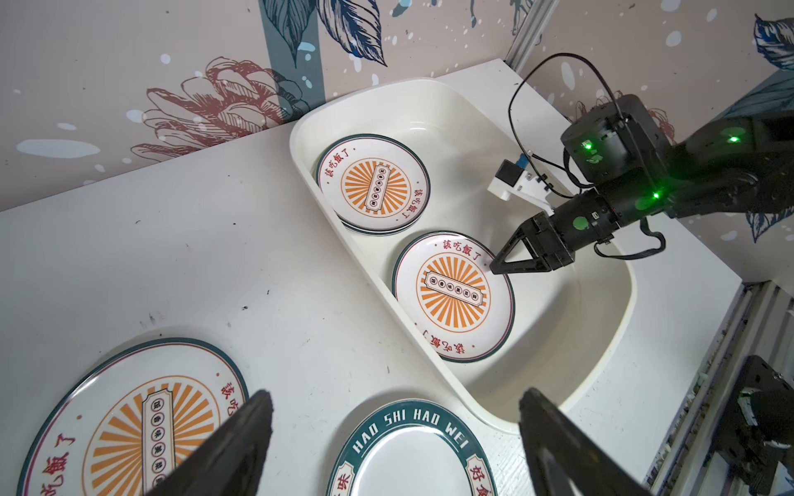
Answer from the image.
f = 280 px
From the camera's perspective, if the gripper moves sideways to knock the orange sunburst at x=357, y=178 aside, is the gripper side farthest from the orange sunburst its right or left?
right
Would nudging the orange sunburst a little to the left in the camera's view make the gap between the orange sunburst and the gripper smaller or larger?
larger
